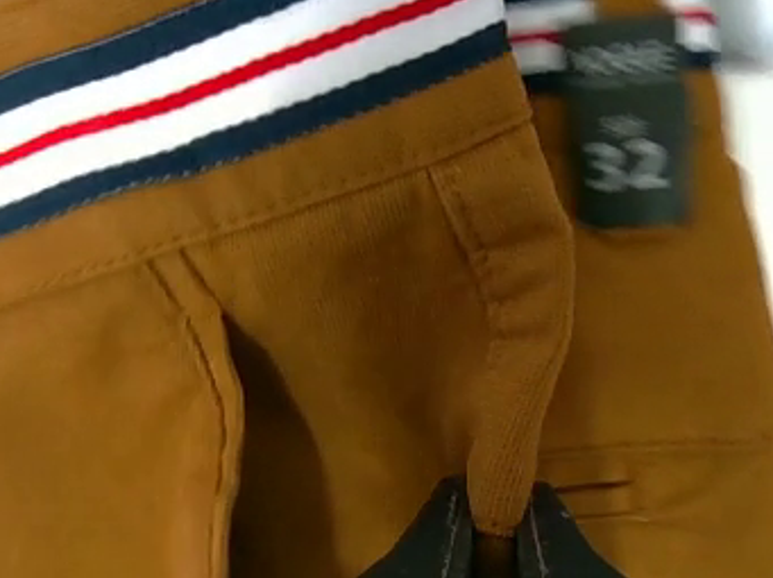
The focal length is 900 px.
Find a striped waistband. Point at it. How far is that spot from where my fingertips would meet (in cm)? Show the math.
Where the fingertips would meet: pixel (495, 500), depth ≈ 14.9 cm
Striped waistband: pixel (141, 73), depth ≈ 14.4 cm
Ahead = object depth - fingertip depth = 14.4 - 14.9 = -0.5 cm
Right of the fingertips ≈ -5.7 cm
Down from the fingertips ≈ -7.0 cm
Distance = √(ahead² + right² + down²) = √((-0.5)² + (-5.7)² + (-7.0)²) = 9.0 cm
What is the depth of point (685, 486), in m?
0.148
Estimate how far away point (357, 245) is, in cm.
14.5
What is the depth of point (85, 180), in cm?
14.8
